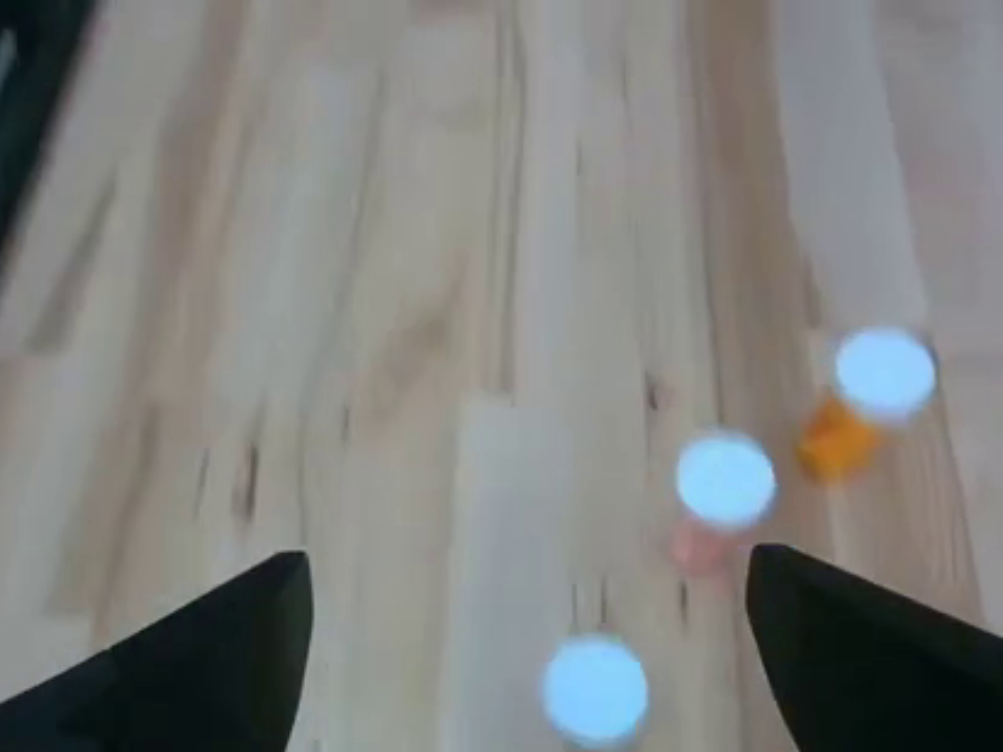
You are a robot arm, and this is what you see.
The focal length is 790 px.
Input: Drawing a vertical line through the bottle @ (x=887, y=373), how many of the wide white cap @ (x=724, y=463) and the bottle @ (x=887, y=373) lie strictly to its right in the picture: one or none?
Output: none
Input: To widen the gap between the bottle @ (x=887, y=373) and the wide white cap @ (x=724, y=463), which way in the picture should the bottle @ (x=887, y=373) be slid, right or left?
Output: right
